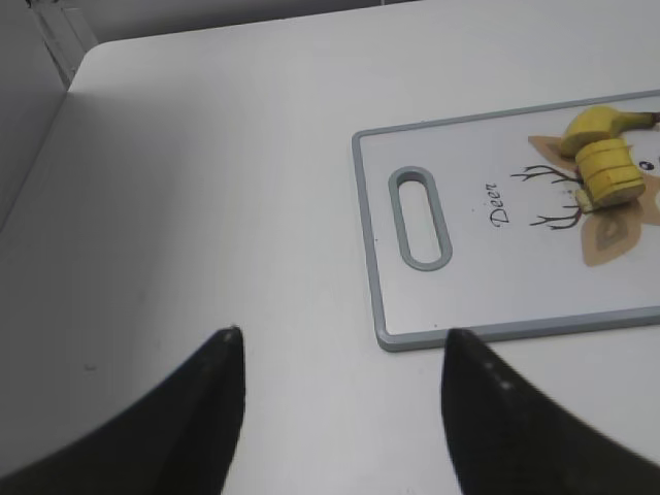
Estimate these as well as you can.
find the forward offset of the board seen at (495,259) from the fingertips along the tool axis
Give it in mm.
253 mm more.
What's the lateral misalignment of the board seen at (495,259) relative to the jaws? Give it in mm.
121 mm to the right to line up with the board seen at (495,259).
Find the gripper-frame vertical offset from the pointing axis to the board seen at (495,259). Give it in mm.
In the gripper's frame, the vertical correction needed to align with the board seen at (495,259) is 83 mm down.
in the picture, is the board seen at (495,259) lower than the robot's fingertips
No.
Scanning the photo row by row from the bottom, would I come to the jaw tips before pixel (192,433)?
No.
